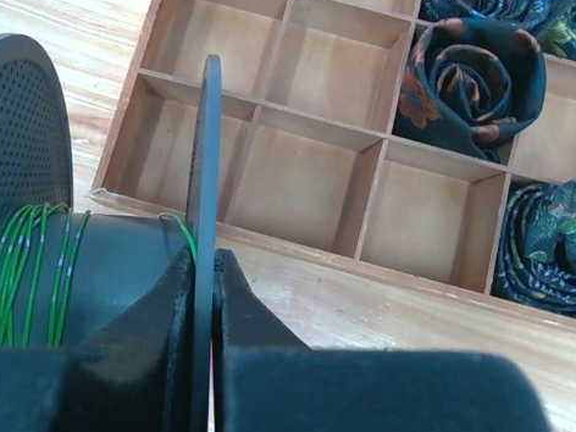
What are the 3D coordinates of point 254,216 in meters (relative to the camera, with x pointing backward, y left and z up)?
(-0.374, 0.025, 0.000)

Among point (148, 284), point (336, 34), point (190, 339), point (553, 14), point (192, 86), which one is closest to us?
point (190, 339)

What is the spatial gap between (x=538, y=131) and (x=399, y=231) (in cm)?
13.3

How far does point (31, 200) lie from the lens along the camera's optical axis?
6.76 inches

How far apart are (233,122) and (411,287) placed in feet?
0.548

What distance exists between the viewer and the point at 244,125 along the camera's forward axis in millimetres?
379

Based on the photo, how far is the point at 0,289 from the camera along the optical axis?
0.144 meters

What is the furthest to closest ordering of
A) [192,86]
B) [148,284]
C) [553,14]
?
[553,14] > [192,86] > [148,284]

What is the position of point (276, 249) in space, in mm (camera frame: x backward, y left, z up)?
(-334, 8, -21)

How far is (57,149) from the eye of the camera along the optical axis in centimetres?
19.5

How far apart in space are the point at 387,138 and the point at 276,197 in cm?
8.7

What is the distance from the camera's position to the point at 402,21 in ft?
1.181

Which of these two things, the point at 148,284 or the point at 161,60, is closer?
the point at 148,284

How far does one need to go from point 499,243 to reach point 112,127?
0.257 meters

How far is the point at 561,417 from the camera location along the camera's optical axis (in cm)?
39.4

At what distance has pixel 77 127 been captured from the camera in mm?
366

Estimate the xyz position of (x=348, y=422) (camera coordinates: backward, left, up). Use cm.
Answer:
(-3.2, -0.3, -1.2)

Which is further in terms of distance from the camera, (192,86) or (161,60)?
(161,60)

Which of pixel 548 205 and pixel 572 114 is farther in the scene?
pixel 572 114

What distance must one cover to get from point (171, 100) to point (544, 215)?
255 millimetres

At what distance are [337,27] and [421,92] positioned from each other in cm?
10.0

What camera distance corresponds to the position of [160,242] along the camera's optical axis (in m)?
0.168

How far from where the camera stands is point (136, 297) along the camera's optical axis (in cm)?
15.5
